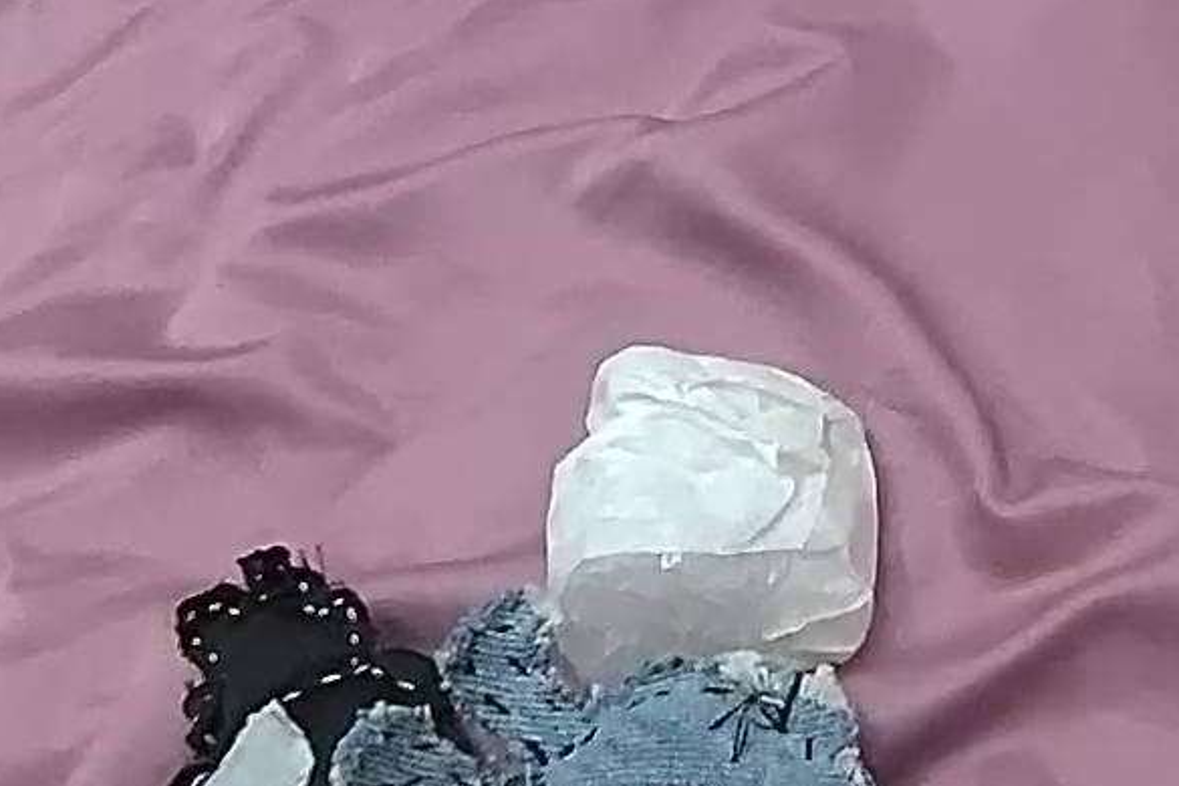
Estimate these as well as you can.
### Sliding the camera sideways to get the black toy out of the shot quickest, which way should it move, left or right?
Right

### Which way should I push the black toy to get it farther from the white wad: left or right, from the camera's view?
Left

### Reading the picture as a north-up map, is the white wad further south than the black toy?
No

